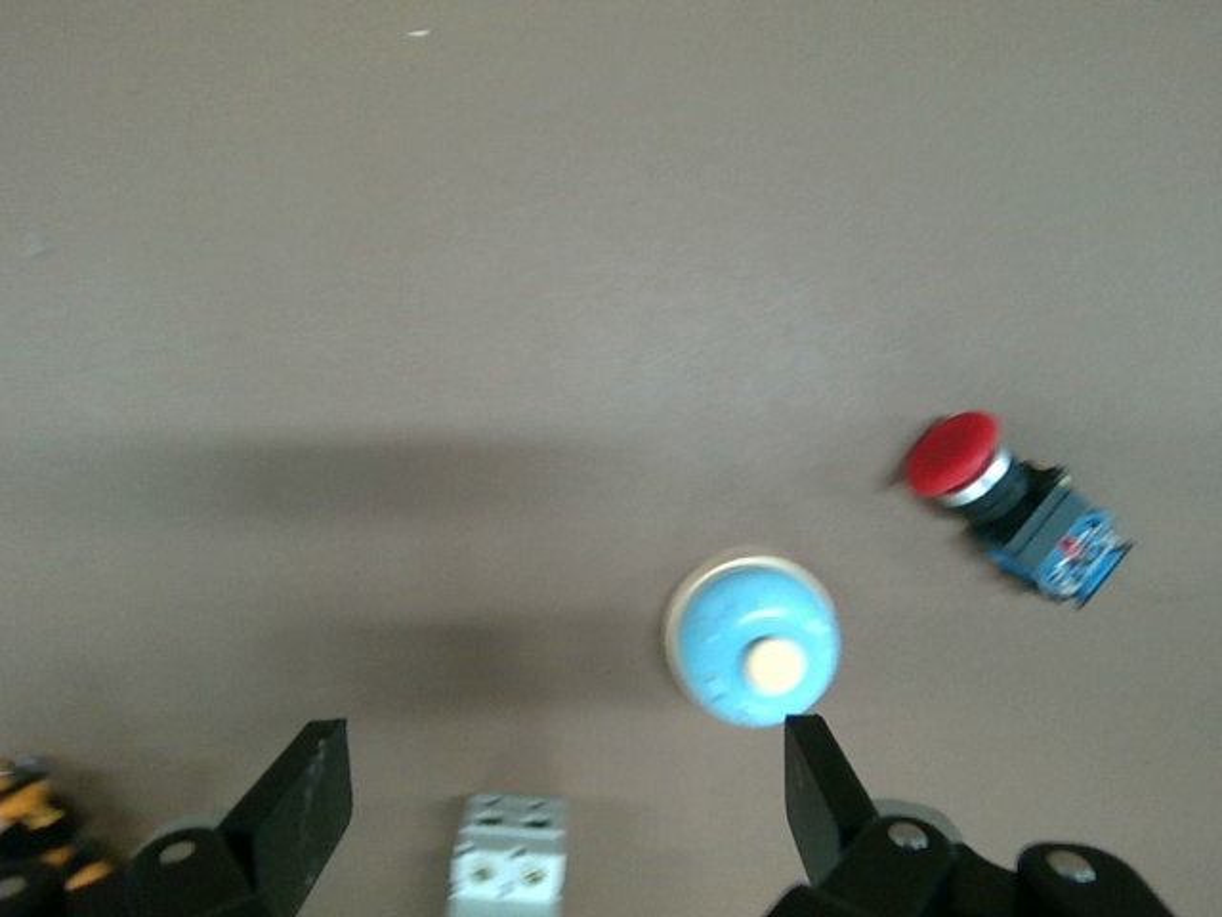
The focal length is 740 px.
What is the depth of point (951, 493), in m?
0.267
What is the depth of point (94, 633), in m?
0.275
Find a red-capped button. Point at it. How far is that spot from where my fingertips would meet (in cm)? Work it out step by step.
Where the fingertips would meet: pixel (566, 730), depth ~ 16.4 cm
Red-capped button: pixel (957, 449), depth ~ 26.6 cm
Ahead = object depth - fingertip depth = 26.6 - 16.4 = 10.2 cm
Right of the fingertips ~ 13.5 cm
Down from the fingertips ~ -6.4 cm
Straight-line distance = sqrt(ahead**2 + right**2 + down**2) = sqrt(10.2**2 + 13.5**2 + (-6.4)**2) = 18.1 cm
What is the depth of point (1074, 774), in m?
0.307
